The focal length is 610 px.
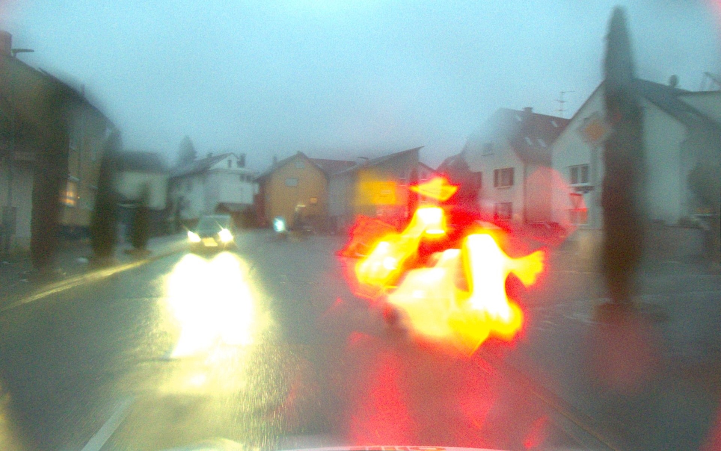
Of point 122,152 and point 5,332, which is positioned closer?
point 5,332

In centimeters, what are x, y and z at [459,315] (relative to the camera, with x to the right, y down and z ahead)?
(126, 121, 822)

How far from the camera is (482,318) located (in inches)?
326

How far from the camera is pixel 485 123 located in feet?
169

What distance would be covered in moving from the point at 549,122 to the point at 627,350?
3725mm

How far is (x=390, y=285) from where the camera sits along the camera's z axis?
335 inches

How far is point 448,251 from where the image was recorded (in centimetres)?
832

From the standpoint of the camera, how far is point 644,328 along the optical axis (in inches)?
336

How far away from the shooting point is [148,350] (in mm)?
7133

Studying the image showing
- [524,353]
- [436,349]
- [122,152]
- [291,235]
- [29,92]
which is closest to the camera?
[524,353]

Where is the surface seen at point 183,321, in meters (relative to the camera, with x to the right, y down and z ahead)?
(-2.76, 1.43, 9.15)

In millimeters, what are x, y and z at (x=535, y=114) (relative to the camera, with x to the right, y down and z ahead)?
(2642, -1598, 9465)

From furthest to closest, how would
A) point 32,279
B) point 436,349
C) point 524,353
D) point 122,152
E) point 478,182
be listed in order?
point 478,182
point 122,152
point 32,279
point 436,349
point 524,353

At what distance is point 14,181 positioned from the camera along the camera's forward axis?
745 inches

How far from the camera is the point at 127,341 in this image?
7.56 m

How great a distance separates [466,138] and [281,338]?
46.3m

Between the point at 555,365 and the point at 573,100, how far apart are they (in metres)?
4.43

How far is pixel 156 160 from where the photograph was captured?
181ft

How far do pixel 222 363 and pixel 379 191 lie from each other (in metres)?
25.8

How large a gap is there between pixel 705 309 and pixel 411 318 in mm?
5185

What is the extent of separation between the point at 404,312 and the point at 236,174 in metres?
70.0

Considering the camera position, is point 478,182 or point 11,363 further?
point 478,182

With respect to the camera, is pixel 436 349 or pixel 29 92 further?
pixel 29 92
